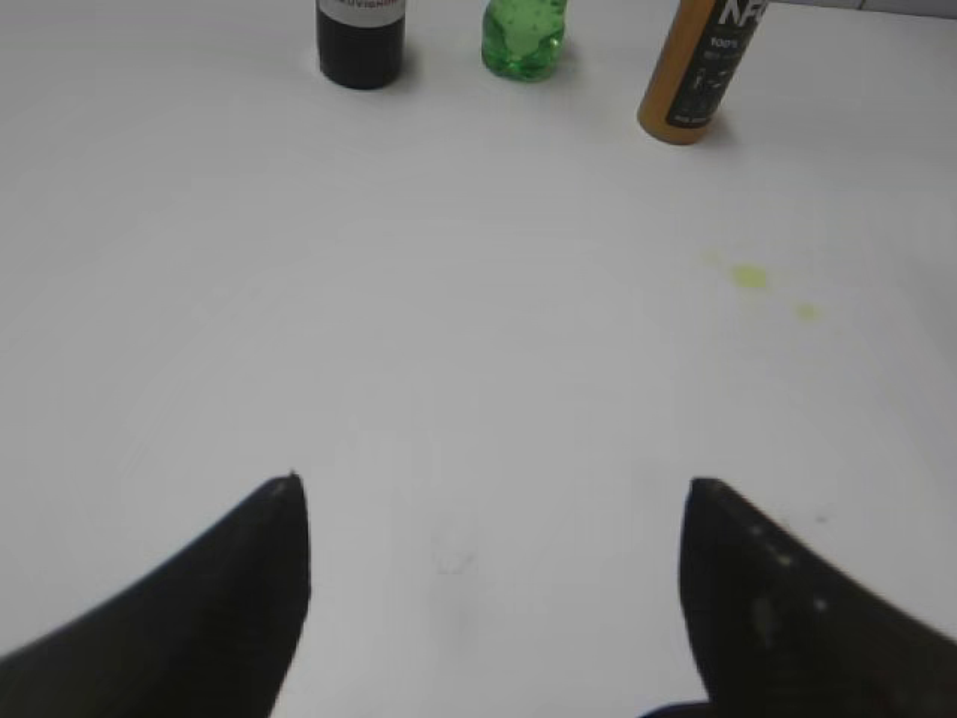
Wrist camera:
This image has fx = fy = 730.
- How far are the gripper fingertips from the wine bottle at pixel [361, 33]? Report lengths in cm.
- about 42.3 cm
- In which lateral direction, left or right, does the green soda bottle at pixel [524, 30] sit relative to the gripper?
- right
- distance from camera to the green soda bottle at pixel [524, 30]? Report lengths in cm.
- about 49.5 cm
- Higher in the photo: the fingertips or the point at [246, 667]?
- the fingertips
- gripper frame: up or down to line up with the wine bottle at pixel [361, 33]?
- up
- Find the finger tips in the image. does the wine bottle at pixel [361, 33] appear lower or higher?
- higher
